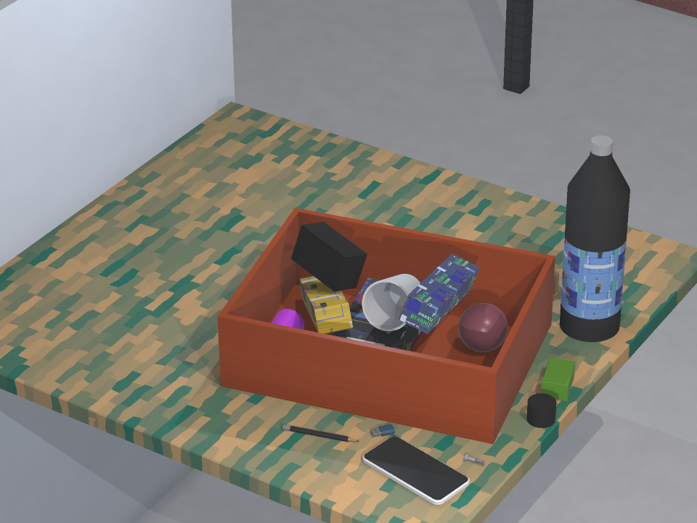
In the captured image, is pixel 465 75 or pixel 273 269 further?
pixel 465 75

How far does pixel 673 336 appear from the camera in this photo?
14.309 feet

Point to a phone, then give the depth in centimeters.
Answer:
[416,470], 288.4 centimeters

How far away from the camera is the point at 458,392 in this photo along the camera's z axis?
2.916 m

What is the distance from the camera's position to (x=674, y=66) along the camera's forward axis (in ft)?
17.451

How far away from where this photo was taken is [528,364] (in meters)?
3.070

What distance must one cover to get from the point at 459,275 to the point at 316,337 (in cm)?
23.9

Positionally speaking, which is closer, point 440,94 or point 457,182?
point 457,182

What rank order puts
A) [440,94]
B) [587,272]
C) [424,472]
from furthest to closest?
[440,94], [587,272], [424,472]

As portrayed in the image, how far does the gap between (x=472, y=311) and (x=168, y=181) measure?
674 mm

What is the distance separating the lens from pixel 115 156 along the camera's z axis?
3494mm

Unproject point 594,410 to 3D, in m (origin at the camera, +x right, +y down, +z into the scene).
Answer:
(0.473, 0.286, 4.157)

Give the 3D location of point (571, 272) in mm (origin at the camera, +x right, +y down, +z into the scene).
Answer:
(319, 16, 3094)

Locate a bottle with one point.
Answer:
(594, 247)

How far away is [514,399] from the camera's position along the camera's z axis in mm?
3022

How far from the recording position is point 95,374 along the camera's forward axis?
3.082m

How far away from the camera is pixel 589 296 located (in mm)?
3098

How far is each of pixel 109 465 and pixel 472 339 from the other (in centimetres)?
93.0

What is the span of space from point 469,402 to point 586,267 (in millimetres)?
295
